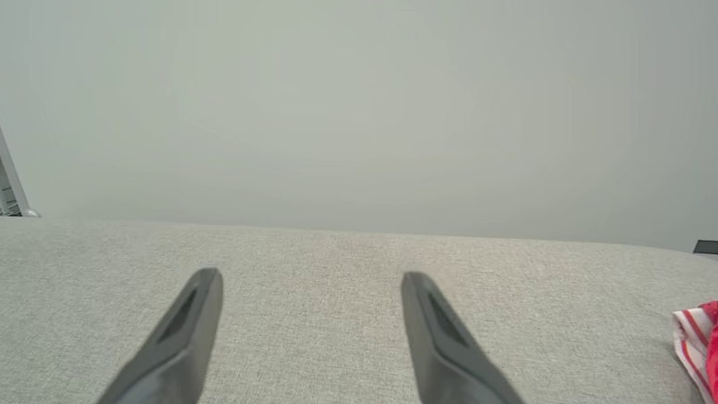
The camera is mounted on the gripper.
Operator: Does the camera see the surface at x=186, y=363 from a shorter distance than the surface at x=277, y=85? Return a boolean.
Robot: true
Operator: Is the surface at x=447, y=16 nearer to the camera than the surface at x=87, y=386, or the other way round?
Robot: The surface at x=87, y=386 is closer.
Operator: Which is further off, the surface at x=298, y=279 or the surface at x=217, y=24?
Robot: The surface at x=217, y=24 is further away.
